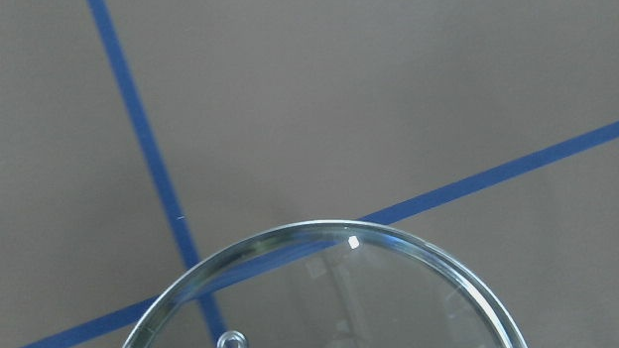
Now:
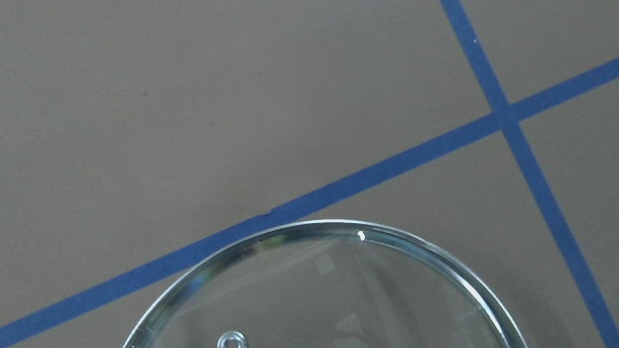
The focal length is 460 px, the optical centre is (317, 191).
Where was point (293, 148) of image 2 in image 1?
[4, 307]
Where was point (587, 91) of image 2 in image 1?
[276, 267]
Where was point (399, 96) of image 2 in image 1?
[103, 265]
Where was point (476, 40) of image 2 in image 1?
[179, 217]
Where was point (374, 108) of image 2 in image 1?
[80, 275]
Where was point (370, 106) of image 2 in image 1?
[77, 273]
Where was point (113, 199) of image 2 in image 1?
out of view
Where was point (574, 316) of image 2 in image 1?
out of view
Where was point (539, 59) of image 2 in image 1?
[234, 237]
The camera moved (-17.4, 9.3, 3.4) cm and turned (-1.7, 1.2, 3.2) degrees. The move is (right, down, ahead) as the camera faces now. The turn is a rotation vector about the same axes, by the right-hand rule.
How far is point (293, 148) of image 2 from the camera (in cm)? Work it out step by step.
In image 1: (4, 307)
Lens distortion: small
Corrected for the turn = (4, 307) rotated by (1.7, -1.2, -3.2) degrees = (-1, 312)
Disparity in x = -1 - 293 = -294 px
Pixels from centre = -1 - 317 = -318 px
Depth = (focal length * move right - pixels from centre * move ahead) / disparity = (460 * (-17.4) - (-318) * 3.4) / (-294) = (-8004 - (-1081.2)) / (-294) = -6922.8 / (-294) = 23.5 cm
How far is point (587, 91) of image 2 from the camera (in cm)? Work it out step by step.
In image 1: (276, 267)
Lens distortion: small
Corrected for the turn = (276, 267) rotated by (1.7, -1.2, -3.2) degrees = (270, 256)
Disparity in x = 270 - 587 = -317 px
Pixels from centre = 270 - 317 = -47 px
Depth = (focal length * move right - pixels from centre * move ahead) / disparity = (460 * (-17.4) - (-47) * 3.4) / (-317) = (-8004 - (-159.8)) / (-317) = -7844.2 / (-317) = 24.7 cm
